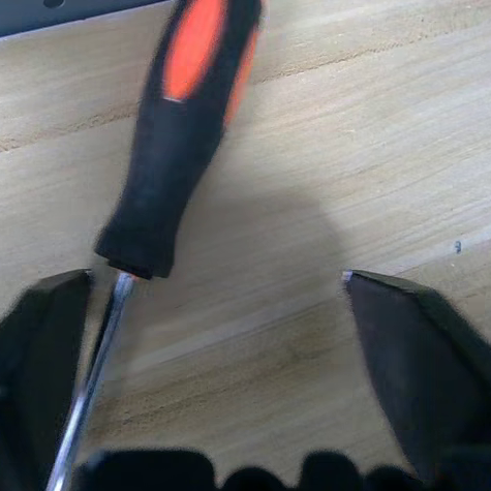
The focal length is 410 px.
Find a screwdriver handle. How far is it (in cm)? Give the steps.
Location: (202, 64)
Opposite edges: (138, 117), (217, 144)
Size in pixels = sqrt((217 - 138)**2 + (144 - 117)**2) = 83 px
Physical size ~ 2.1 cm
Depth = focal length * physical size / size in pixels = 410 * 2.1 / 83 = 10.4 cm
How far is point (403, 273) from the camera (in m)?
0.12
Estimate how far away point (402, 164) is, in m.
0.13
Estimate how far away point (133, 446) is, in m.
0.10
